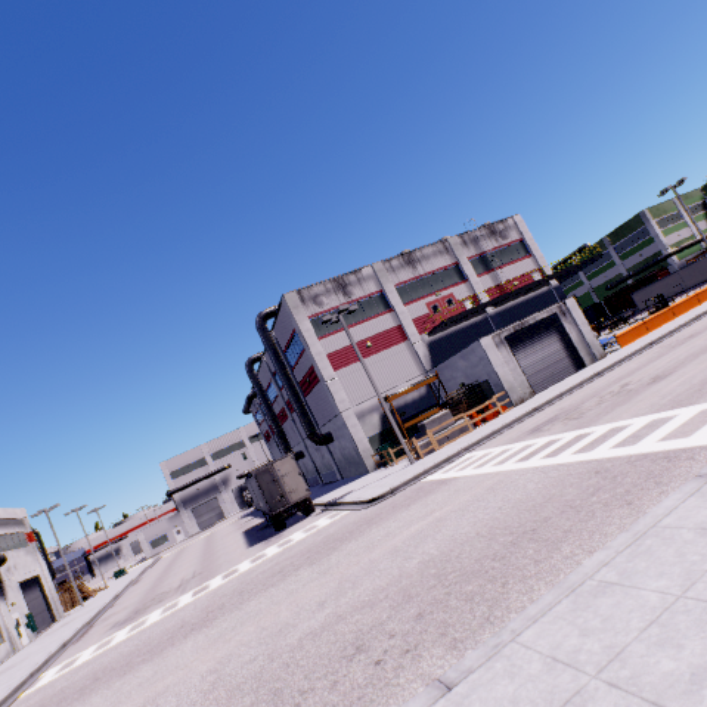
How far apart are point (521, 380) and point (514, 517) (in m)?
21.8

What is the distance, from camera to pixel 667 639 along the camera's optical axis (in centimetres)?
410

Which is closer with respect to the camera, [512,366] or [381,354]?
[512,366]

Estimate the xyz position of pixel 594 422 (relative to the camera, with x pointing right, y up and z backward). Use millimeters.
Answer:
(8059, -2327, -15546)

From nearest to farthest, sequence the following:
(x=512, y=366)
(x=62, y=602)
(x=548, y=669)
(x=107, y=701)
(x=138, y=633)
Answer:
(x=548, y=669) → (x=107, y=701) → (x=138, y=633) → (x=512, y=366) → (x=62, y=602)

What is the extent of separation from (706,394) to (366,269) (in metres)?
29.4

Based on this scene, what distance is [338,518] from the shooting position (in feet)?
72.9

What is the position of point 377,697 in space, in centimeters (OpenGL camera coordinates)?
(31, -446, -598)

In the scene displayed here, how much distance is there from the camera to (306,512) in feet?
96.3

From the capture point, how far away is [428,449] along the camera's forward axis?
27128mm

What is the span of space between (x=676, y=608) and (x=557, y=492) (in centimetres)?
622

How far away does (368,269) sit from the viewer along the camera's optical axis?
129 feet

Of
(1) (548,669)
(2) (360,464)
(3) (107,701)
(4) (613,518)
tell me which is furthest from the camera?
(2) (360,464)

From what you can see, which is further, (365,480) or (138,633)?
(365,480)

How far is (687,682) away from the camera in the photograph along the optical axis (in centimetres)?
356

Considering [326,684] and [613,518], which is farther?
[613,518]

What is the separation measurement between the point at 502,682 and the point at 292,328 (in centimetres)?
3437

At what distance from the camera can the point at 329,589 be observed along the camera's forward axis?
11668 millimetres

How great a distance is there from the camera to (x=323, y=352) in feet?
118

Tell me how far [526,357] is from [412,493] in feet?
54.0

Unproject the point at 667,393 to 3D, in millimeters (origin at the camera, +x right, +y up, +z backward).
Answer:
(9842, -1254, -14516)

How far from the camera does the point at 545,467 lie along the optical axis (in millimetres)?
13052

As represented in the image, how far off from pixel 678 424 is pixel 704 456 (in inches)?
115
